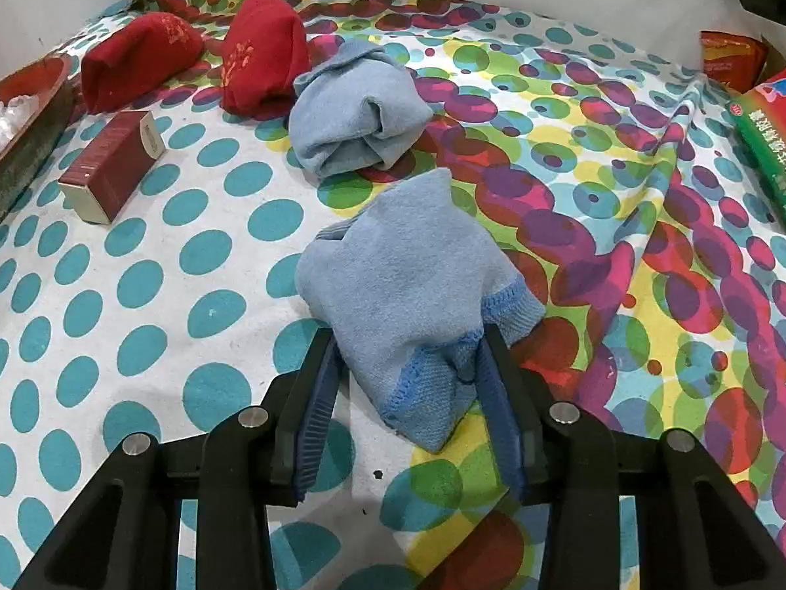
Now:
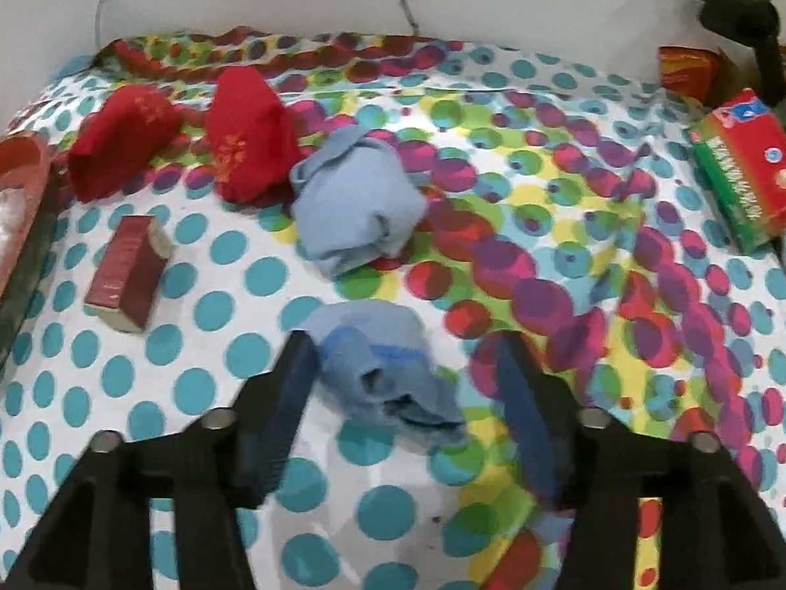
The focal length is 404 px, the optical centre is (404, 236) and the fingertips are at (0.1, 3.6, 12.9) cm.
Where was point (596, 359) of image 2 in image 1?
[619, 307]
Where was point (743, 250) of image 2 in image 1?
out of view
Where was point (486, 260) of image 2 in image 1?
[495, 185]
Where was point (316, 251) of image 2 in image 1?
[301, 147]
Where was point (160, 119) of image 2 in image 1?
[182, 42]
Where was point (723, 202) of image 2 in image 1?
[766, 174]
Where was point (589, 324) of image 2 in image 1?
[613, 258]
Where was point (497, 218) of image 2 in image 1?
[514, 150]
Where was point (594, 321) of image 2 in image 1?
[619, 256]
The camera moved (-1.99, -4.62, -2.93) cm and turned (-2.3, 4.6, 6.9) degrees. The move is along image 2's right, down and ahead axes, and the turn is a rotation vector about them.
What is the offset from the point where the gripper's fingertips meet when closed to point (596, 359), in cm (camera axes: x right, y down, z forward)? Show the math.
In image 1: (619, 307)
Lens distortion: too large to triangulate
Depth ~ 15.5 cm
Right of the camera ~ 8.4 cm
Down from the camera ~ 5.4 cm
Offset = (right, down, depth) - fingertips = (8.4, 5.4, 15.5) - (0.1, 3.6, 12.9) = (8.3, 1.8, 2.6) cm
Is that point where the fingertips would close? no
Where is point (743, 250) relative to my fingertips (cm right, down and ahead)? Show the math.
In image 1: out of view, so can't triangulate
Depth ~ 20.3 cm
Right of the camera ~ 23.1 cm
Down from the camera ~ 1.0 cm
Offset = (right, down, depth) - fingertips = (23.1, 1.0, 20.3) - (0.1, 3.6, 12.9) = (23.0, -2.6, 7.4) cm
Is that point where the fingertips would close? no
